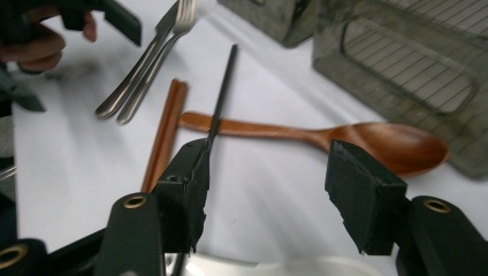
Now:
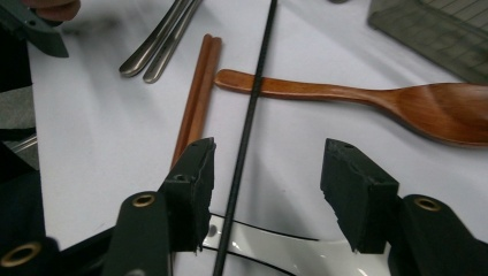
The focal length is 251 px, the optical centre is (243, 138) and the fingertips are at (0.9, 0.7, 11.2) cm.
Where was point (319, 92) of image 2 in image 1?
[268, 131]
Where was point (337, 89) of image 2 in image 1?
[282, 128]
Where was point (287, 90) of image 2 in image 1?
[241, 129]
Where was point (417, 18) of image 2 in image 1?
[346, 67]
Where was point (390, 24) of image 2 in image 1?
[329, 69]
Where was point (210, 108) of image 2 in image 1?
[174, 147]
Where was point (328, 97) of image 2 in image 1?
[275, 135]
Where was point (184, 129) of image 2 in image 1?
[150, 168]
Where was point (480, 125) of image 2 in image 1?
[395, 159]
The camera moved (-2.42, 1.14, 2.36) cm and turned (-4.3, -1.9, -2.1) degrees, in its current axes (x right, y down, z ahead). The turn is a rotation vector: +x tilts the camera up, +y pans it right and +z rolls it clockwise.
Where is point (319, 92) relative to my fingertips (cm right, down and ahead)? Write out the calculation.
In image 1: (268, 131)
Lens distortion: small
Corrected for the turn = (268, 131) rotated by (4.3, 1.9, 2.1) degrees = (277, 113)
Shift in x = 277 - 319 = -42 px
Pixels from centre = 277 - 243 = 34 px
Depth = (focal length × move right - pixels from centre × move ahead) / shift = (251 × (-2.42) - 34 × 2.36) / (-42) = (-607.42 - 80.24) / (-42) = -687.66 / (-42) = 16.4 cm
Right of the camera = (x - centre x) × depth / focal length = (319 - 243) × 16.4 / 251 = 5.0 cm
Down from the camera = (y - centre y) × depth / focal length = (92 - 138) × 16.4 / 251 = -3.0 cm
From the fingertips = (right, down, depth) - fingertips = (5.0, -3.0, 16.4) - (0.9, 0.7, 11.2) = (4.1, -3.7, 5.2) cm
Between the fingers? no
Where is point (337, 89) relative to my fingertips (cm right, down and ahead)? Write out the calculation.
In image 1: (282, 128)
Lens distortion: small
Corrected for the turn = (282, 128) rotated by (4.3, 1.9, 2.1) degrees = (292, 111)
Shift in x = 292 - 337 = -45 px
Pixels from centre = 292 - 243 = 49 px
Depth = (focal length × move right - pixels from centre × move ahead) / shift = (251 × (-2.42) - 49 × 2.36) / (-45) = (-607.42 - 115.64) / (-45) = -723.06 / (-45) = 16.1 cm
Right of the camera = (x - centre x) × depth / focal length = (337 - 243) × 16.1 / 251 = 6.0 cm
Down from the camera = (y - centre y) × depth / focal length = (89 - 138) × 16.1 / 251 = -3.1 cm
From the fingertips = (right, down, depth) - fingertips = (6.0, -3.1, 16.1) - (0.9, 0.7, 11.2) = (5.1, -3.8, 4.9) cm
Between the fingers? no
